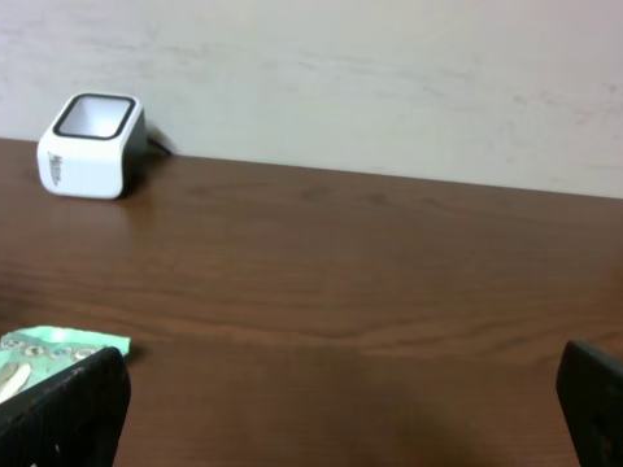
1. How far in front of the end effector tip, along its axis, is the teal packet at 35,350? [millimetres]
135 mm
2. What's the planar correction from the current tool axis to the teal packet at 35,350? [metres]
Left 0.190 m; down 0.106 m
